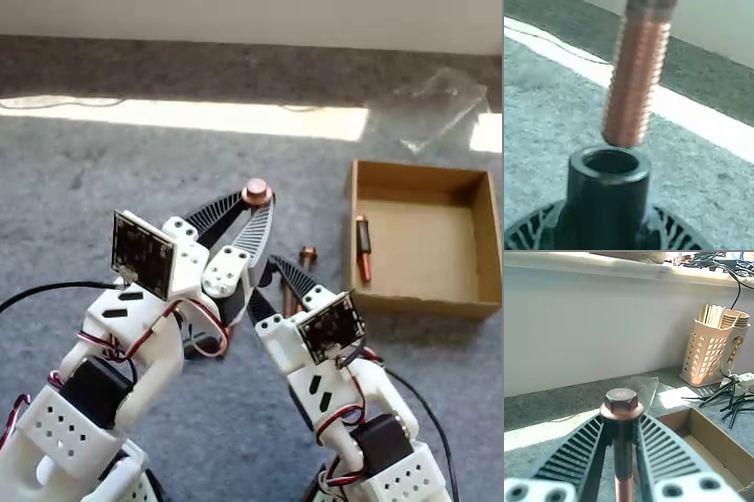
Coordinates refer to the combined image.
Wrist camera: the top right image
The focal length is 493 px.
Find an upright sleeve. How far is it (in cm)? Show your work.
Location: (607, 230)
Edge pixels: (555, 224), (642, 234)
Size in the image = sqrt((642 - 555)^2 + (234 - 224)^2) = 88 px
True size ≈ 1.9 cm
Distance = focal length * true size / size in the image = 493 * 1.9 / 88 = 10.6 cm
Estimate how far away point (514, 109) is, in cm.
37.0
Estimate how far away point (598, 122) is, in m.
0.376
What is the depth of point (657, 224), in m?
0.108
